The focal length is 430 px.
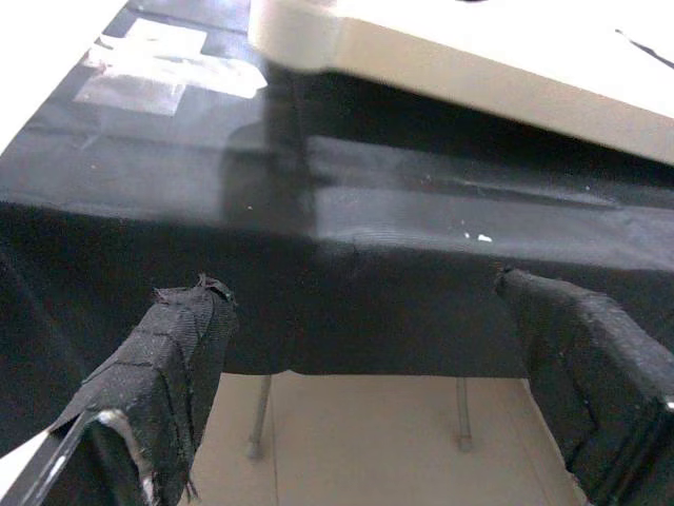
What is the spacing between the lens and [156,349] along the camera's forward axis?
0.223ft

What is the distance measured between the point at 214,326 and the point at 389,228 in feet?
0.58

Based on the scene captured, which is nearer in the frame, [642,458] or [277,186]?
[642,458]

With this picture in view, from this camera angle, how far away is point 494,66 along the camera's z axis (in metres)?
0.25

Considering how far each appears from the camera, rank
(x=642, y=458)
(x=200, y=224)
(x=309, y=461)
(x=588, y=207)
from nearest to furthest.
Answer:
(x=642, y=458) → (x=200, y=224) → (x=588, y=207) → (x=309, y=461)

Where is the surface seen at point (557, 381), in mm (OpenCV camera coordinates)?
(41, 23, 81)

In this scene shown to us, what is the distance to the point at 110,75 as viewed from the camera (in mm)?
290

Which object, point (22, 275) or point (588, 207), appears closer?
point (22, 275)

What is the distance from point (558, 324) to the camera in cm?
8.2

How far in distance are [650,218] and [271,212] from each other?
29.0cm

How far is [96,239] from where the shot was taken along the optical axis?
21.7 centimetres

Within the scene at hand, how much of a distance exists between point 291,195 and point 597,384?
0.20 meters

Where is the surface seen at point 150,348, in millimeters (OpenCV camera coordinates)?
(-30, 14, 68)

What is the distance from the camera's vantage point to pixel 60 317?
245mm

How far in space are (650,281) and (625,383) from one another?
0.905 ft

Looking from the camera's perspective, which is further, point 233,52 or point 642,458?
point 233,52

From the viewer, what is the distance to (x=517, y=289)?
10.0 cm

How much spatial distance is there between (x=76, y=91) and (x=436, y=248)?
242mm

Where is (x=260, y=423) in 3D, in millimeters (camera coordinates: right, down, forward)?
(-156, 335, 869)

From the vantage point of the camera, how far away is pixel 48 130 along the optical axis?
0.24 m

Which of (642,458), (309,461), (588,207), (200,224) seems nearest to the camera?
(642,458)

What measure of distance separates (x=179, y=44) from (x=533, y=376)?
36.7cm

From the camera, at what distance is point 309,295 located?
0.837ft
